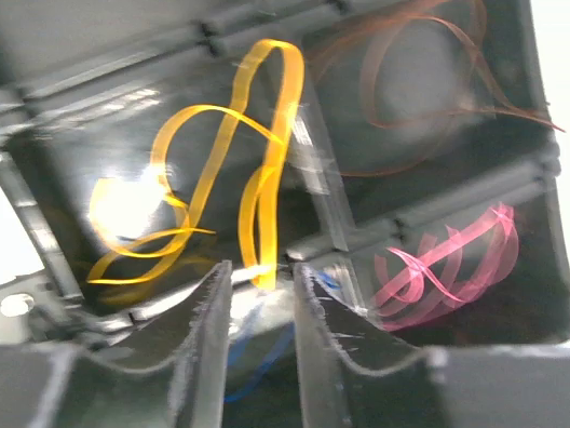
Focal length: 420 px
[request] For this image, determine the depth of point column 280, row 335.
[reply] Close to 0.323 metres.
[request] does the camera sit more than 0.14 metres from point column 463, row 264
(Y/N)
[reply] Y
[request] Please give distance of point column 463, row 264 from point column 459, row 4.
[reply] approx 0.187 metres
